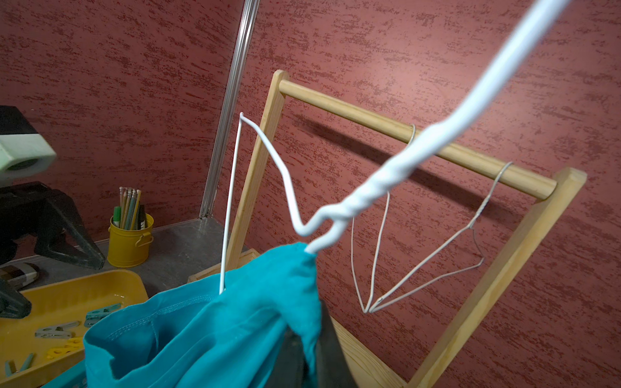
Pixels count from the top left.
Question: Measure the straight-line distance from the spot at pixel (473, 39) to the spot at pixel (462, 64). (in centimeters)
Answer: The distance of the spot at pixel (473, 39) from the spot at pixel (462, 64) is about 4.6 centimeters.

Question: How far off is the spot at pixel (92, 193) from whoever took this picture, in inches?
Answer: In camera coordinates, the spot at pixel (92, 193) has a depth of 24.7 inches.

